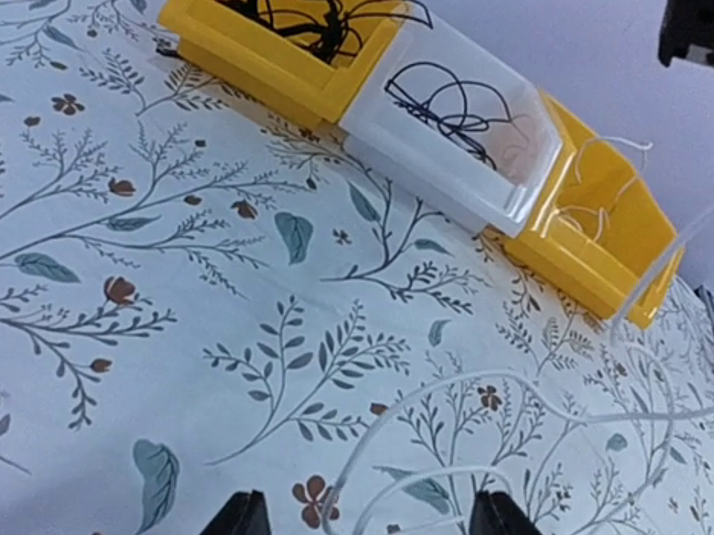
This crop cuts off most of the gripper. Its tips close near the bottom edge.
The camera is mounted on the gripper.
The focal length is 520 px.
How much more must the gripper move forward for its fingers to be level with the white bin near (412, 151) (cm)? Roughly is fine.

21

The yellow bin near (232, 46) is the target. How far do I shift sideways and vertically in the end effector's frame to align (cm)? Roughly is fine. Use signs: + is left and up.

(+7, +8)

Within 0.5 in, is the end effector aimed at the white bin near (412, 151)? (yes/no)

no

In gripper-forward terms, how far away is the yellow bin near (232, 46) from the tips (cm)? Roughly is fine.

22

